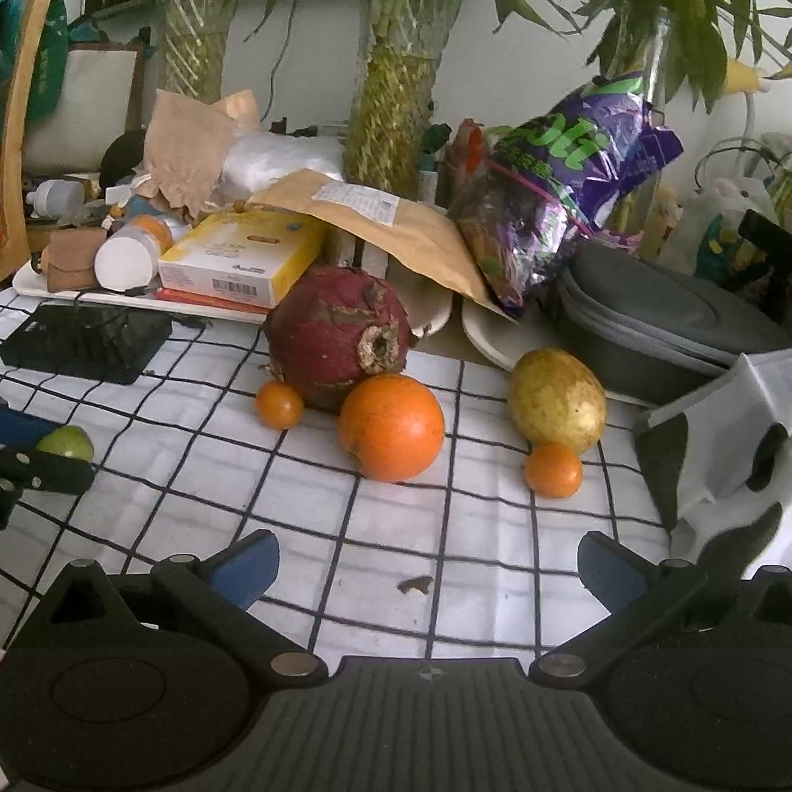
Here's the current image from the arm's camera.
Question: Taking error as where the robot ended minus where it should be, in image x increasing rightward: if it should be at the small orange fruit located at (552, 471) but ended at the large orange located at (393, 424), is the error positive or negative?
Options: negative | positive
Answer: negative

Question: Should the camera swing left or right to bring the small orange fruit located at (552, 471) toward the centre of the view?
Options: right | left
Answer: right

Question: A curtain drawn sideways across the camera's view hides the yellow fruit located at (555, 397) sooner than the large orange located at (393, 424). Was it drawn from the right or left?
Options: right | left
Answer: right

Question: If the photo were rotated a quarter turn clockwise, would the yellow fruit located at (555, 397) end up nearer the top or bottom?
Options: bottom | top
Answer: bottom

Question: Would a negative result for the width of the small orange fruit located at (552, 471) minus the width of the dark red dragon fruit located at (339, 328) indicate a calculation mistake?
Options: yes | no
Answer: no

